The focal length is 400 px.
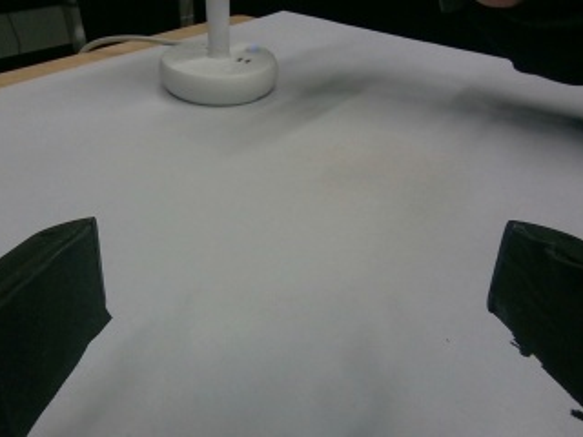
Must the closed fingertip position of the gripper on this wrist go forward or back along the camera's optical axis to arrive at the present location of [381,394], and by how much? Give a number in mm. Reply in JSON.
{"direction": "forward", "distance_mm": 53}

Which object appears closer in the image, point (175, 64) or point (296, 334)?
point (296, 334)

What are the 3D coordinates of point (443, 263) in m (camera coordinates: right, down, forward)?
(0.086, 0.025, 0.233)

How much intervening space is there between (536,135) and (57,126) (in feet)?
1.381

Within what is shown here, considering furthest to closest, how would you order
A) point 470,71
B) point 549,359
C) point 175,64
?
point 470,71 > point 175,64 > point 549,359

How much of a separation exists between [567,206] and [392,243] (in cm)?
14.1

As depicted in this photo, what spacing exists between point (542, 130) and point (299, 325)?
327 millimetres

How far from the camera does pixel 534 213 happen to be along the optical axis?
27.9 centimetres

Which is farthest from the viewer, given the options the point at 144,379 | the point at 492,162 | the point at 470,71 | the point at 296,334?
the point at 470,71

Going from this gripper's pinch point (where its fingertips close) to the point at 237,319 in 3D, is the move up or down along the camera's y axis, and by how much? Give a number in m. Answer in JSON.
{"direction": "down", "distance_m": 0.041}

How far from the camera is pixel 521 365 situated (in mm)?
186

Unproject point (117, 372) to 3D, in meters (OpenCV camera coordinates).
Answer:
(-0.073, 0.065, 0.160)

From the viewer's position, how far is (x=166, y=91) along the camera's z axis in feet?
1.268

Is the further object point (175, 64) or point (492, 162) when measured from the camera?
point (175, 64)

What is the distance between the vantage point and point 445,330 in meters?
0.197

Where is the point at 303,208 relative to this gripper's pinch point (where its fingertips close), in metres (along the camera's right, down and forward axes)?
(0.007, -0.014, 0.146)

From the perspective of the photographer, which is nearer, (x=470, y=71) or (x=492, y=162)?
(x=492, y=162)

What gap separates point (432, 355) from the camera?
18.4 cm

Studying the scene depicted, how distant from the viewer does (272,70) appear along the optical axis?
1.265 feet

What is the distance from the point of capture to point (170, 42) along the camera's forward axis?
502mm

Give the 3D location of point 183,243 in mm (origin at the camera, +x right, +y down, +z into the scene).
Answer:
(-63, 14, 224)

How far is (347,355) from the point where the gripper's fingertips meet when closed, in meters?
0.088

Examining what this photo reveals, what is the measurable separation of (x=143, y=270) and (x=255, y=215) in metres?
0.078

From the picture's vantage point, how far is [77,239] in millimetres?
77

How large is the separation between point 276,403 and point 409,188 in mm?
186

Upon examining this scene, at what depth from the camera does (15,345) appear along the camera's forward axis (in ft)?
0.201

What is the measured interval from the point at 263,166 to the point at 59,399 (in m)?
0.196
